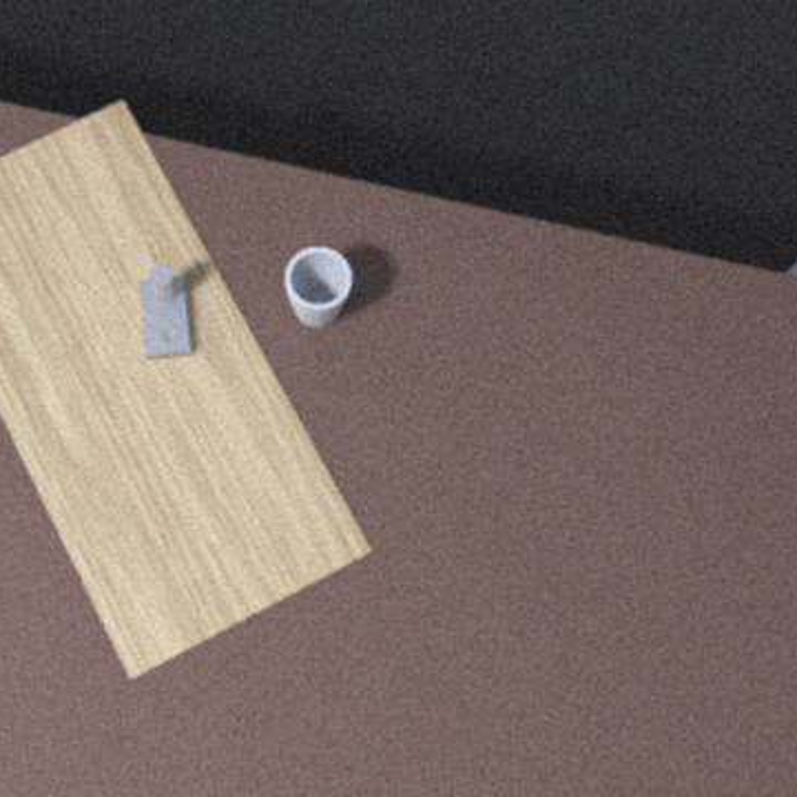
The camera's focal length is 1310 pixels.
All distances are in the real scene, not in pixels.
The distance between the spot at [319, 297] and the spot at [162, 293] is 0.149 m.
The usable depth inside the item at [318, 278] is 0.073 m.
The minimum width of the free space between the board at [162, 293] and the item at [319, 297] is 0.097 m.
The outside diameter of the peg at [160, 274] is 0.021 m.
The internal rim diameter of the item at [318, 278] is 0.050 m.
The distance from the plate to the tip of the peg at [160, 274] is 0.048 m.
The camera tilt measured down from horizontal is 74°.
